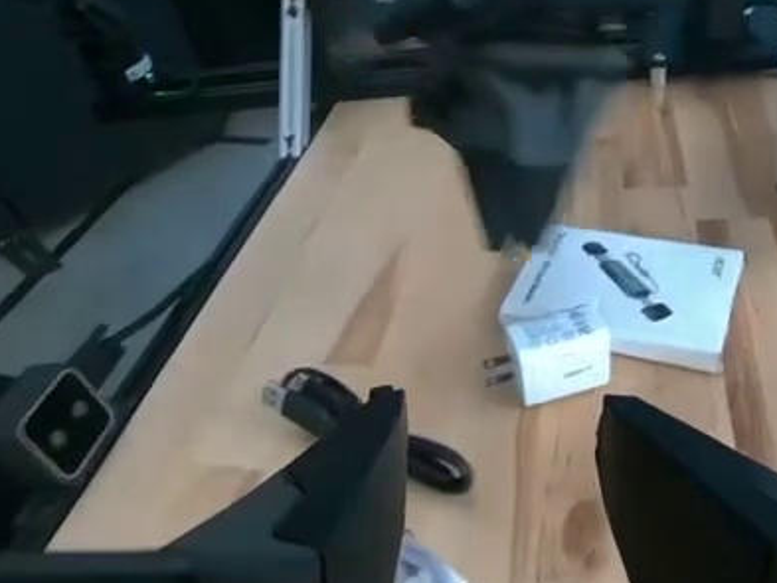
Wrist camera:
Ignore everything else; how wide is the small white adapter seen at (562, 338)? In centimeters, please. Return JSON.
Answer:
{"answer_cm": 4.8}
